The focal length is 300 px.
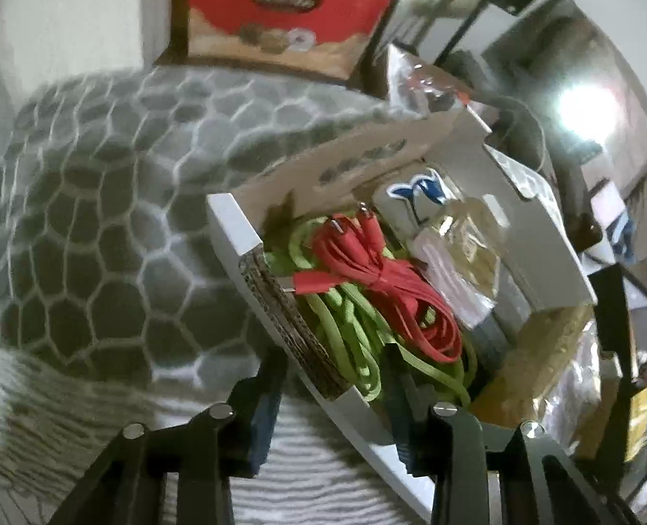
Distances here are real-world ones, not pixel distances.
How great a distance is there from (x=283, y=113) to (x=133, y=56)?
0.355 m

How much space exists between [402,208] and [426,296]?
0.202 feet

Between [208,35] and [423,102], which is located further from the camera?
[423,102]

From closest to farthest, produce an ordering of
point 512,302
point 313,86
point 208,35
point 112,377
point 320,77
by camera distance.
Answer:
1. point 112,377
2. point 512,302
3. point 313,86
4. point 208,35
5. point 320,77

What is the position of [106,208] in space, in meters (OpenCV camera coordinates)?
(-0.130, -0.034, 0.144)

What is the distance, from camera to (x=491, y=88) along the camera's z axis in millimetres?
642

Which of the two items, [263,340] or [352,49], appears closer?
[263,340]

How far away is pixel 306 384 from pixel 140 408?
87 mm

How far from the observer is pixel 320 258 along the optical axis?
138 mm

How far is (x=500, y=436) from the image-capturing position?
66 millimetres

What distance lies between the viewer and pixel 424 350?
0.136 m

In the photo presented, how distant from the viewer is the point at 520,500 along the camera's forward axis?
4.3cm

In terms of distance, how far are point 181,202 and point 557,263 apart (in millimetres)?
251

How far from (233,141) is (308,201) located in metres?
0.073

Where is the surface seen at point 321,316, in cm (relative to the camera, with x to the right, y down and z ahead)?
(-0.1, 2.3, 12.8)

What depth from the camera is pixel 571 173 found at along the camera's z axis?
0.421 m

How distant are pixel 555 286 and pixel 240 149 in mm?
240

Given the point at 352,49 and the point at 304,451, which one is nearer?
the point at 304,451

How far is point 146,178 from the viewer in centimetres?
15.7

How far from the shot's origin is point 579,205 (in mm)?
391

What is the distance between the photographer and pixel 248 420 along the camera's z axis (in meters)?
0.073

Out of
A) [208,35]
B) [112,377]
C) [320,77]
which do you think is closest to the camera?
[112,377]

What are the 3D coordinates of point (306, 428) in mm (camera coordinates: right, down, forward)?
(-9, 84, 137)
